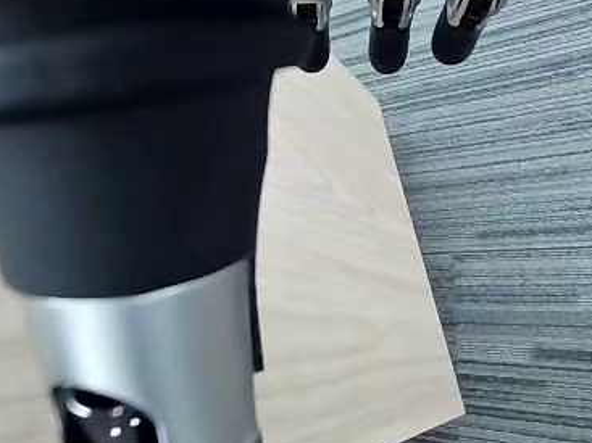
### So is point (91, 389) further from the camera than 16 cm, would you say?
No.

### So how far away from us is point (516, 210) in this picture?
~61.5 cm.

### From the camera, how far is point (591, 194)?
~57.1 cm.

